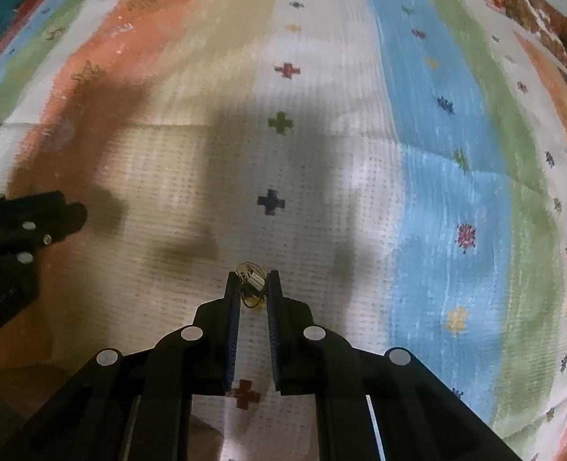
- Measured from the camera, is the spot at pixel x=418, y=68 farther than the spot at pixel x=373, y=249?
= Yes
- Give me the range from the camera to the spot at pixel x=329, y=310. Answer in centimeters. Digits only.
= 14.9
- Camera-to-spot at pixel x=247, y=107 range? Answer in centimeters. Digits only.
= 17.9
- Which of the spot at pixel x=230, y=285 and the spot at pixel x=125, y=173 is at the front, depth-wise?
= spot at pixel x=230, y=285
